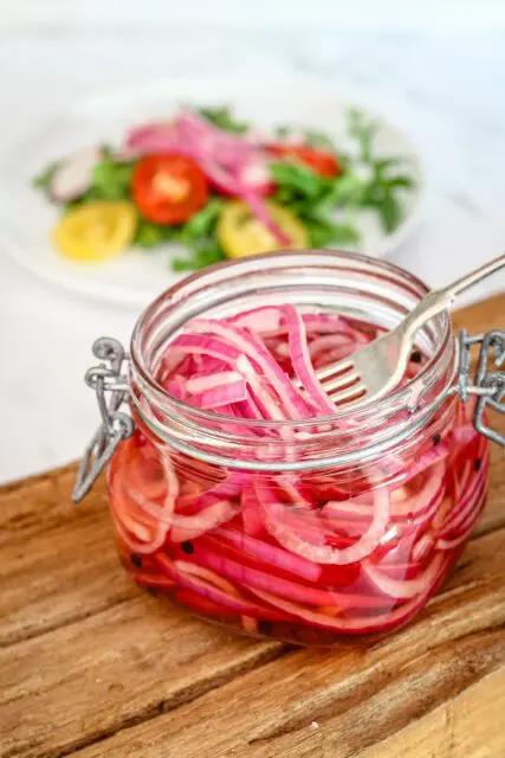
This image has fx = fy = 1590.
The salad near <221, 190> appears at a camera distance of 27 in.
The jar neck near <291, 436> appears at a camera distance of 16 in.
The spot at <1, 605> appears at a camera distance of 18 in.
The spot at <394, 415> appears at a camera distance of 16 in.
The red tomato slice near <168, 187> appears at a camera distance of 27 in.
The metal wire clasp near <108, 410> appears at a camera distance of 17 in.
